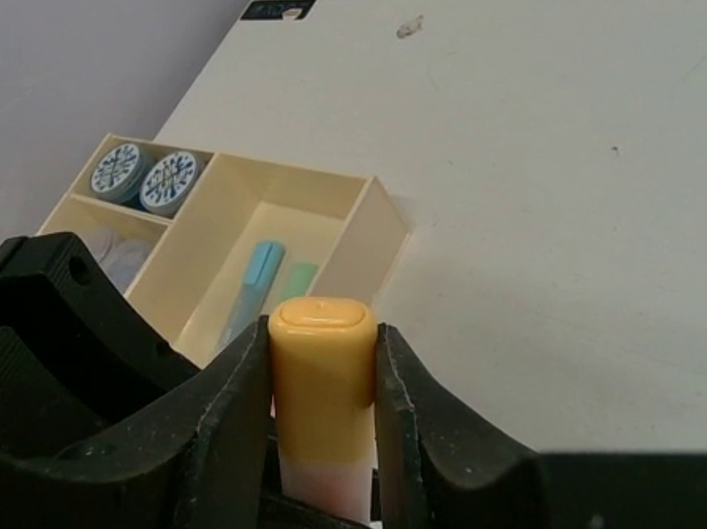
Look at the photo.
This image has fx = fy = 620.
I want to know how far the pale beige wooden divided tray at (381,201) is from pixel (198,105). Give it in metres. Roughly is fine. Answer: 0.36
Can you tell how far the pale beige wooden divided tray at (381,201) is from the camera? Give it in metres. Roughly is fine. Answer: 0.45
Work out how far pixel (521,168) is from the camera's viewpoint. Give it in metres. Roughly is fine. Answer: 0.47
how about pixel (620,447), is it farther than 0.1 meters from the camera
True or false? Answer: True
